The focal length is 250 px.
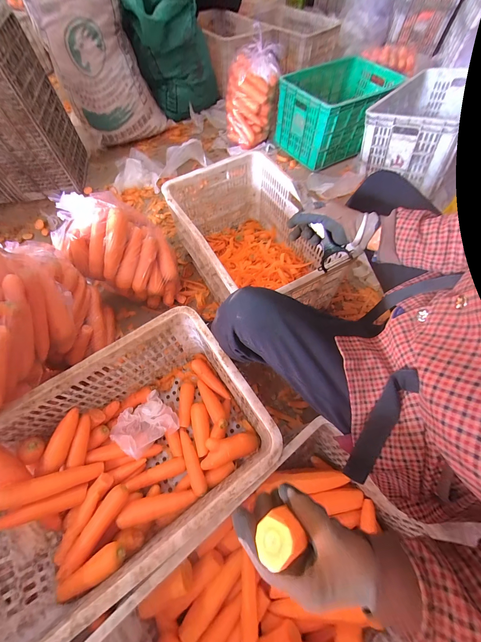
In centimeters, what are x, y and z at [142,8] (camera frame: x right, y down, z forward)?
(-41.7, -133.4, 106.6)

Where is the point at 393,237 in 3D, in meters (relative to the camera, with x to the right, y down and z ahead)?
(0.261, -0.142, 0.425)

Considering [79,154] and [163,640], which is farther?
[79,154]

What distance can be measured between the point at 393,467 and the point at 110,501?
0.55 meters

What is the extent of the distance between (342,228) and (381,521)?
24.30 inches

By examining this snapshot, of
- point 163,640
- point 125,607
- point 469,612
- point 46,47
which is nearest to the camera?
point 469,612

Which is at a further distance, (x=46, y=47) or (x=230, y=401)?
(x=46, y=47)

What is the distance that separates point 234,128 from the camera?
1263 millimetres

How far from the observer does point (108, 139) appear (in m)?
1.25

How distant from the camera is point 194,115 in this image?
4.530 ft

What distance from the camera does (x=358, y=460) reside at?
36.0 centimetres

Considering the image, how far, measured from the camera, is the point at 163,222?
105.9cm

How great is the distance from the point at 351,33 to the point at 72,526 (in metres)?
3.11

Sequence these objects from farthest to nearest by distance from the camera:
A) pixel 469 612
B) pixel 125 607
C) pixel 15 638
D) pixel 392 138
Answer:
pixel 392 138 > pixel 15 638 > pixel 125 607 > pixel 469 612

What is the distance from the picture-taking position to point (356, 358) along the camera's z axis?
37.7 centimetres

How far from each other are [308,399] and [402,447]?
0.439 ft

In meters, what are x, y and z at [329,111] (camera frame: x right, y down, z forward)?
(0.353, -0.832, 0.993)

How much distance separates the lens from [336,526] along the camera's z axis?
0.802 feet

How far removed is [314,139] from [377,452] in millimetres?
1259

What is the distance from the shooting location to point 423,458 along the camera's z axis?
32.0 centimetres

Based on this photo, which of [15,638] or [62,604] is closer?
[15,638]

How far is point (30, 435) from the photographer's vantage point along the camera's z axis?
0.54m

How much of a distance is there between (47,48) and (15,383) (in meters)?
1.47
